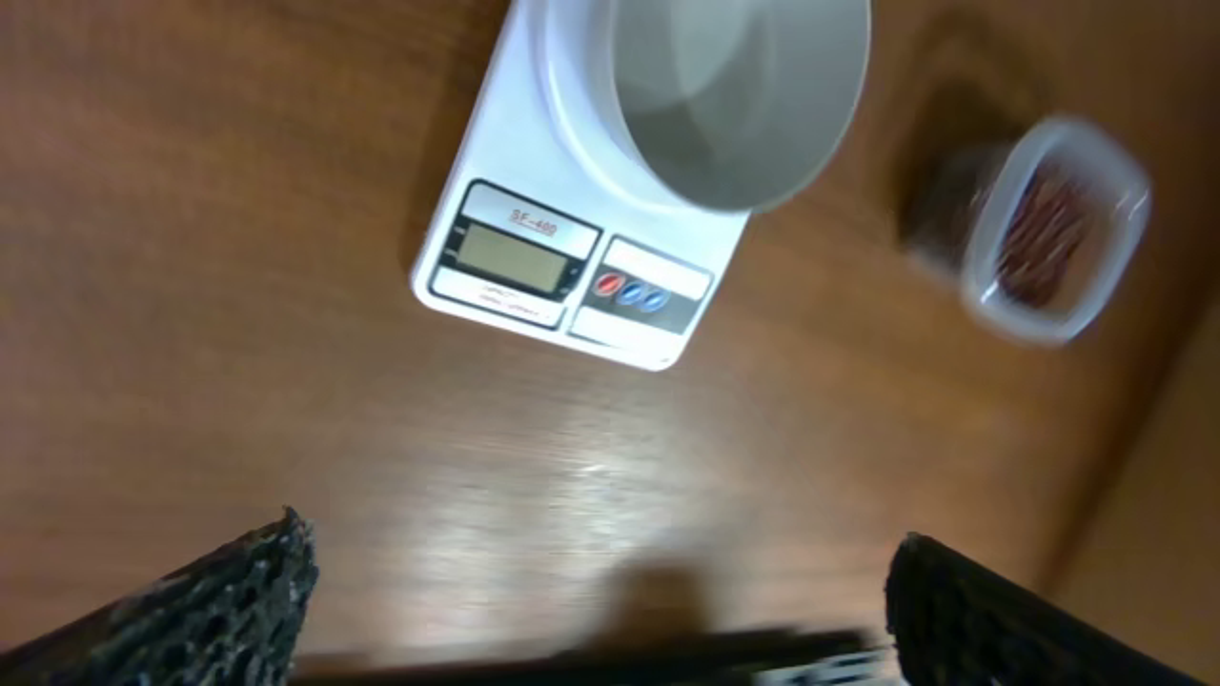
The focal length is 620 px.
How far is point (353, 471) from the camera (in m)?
0.301
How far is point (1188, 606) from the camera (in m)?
0.689
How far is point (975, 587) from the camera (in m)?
0.077
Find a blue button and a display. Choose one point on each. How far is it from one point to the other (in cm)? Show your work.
Blue button: at (633, 292), depth ≈ 31.8 cm
Display: at (502, 256), depth ≈ 28.0 cm
Difference in the image plane ≈ 6.2 cm
Depth difference = 31.8 - 28.0 = 3.8 cm
Distance = √(difference in the image plane² + depth difference²) = √(6.2² + 3.8²) = 7.3 cm
